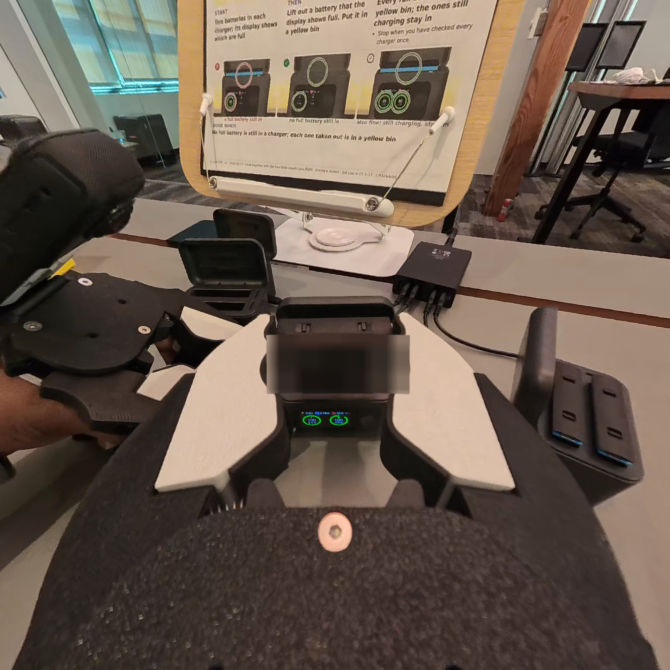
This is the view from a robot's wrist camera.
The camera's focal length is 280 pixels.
Can you tell if the open charger at pixel 224,275 is closer to the camera than the black power hub at pixel 431,268? (Y/N) Y
If I'm looking through this camera, how far away is the surface at 140,152? 363.5 cm, roughly.
Tell me the distance from the viewpoint to the surface at 605,229. 207.4 cm, roughly.
How far away from the viewer does the surface at 446,50 sit? Close to 22.6 cm.
